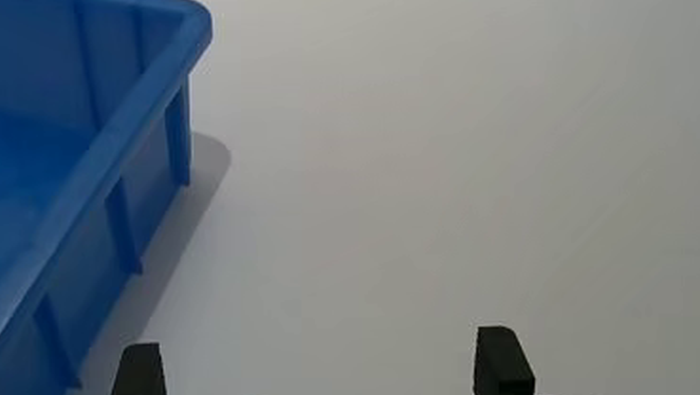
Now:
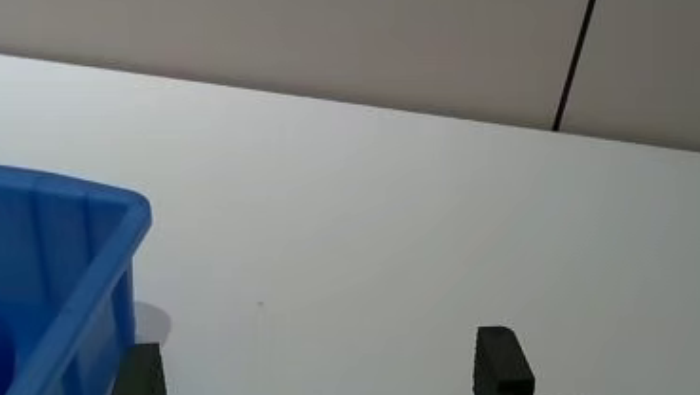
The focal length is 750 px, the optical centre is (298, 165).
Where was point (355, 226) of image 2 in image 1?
[441, 65]
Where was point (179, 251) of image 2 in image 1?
[241, 80]
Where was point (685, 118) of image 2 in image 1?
out of view
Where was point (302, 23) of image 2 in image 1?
out of view
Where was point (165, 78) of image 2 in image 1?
out of view
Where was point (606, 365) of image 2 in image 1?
out of view
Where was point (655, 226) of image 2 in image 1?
out of view
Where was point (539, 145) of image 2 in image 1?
out of view
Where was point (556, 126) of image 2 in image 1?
out of view
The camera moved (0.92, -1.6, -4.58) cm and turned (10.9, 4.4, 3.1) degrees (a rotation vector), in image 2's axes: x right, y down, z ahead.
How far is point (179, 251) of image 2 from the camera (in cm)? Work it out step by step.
Match in image 1: (241, 80)
Lens distortion: small
Without the rotation = (241, 80) rotated by (-10.9, -4.4, -3.1) degrees = (182, 228)
Parallax in y = 228 − 251 = -23 px
Pixels from centre = 228 − 165 = 63 px
Depth = (focal length × move down − pixels from centre × move ahead) / parallax = (750 × (-1.6) − 63 × (-4.58)) / (-23) = (-1200 − (-288.54)) / (-23) = -911.46 / (-23) = 39.6 cm
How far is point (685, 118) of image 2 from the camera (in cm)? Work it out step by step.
Match in image 1: out of view, so can't triangulate
Estimated depth ≈ 52.7 cm
